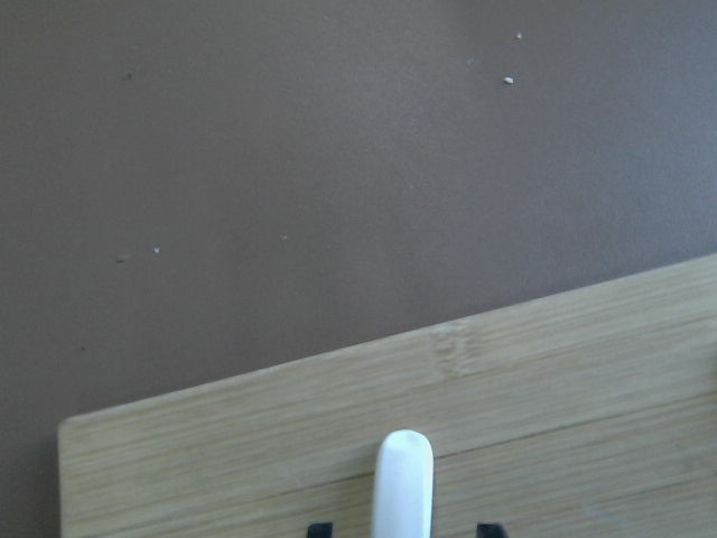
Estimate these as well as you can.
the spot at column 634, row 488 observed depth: 154mm
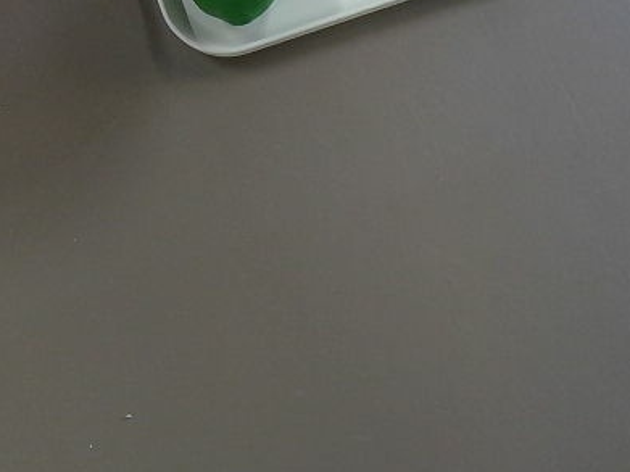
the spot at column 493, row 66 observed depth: 401mm
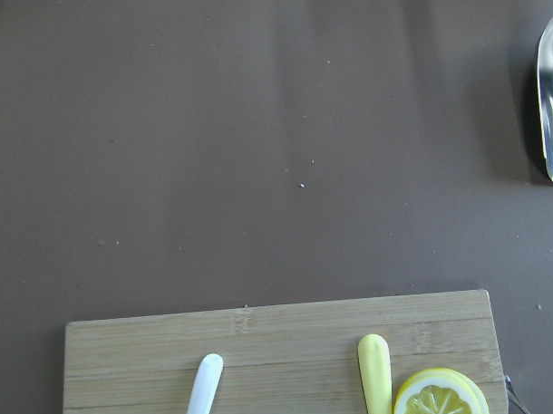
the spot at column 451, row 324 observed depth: 311mm
